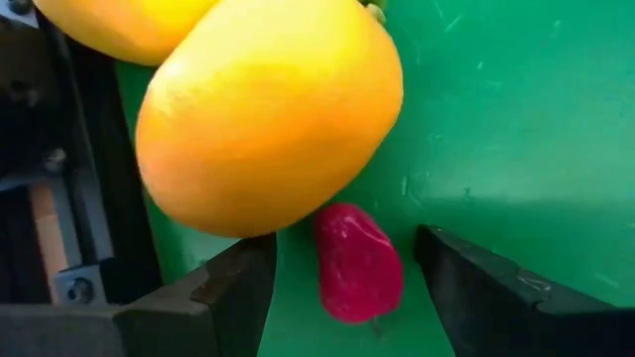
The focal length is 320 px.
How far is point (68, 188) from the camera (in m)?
0.10
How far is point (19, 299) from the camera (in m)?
0.12
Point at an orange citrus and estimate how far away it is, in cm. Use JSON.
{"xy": [268, 109], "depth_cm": 6.0}
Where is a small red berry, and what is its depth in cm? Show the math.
Pixel: (357, 264)
Opposite edges: (352, 205), (365, 320)
Size in pixels = sqrt((365 - 352)**2 + (320 - 205)**2) = 116 px
Actual size ~ 3.3 cm
Depth = focal length * actual size / size in pixels = 320 * 3.3 / 116 = 9.1 cm
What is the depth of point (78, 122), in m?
0.10
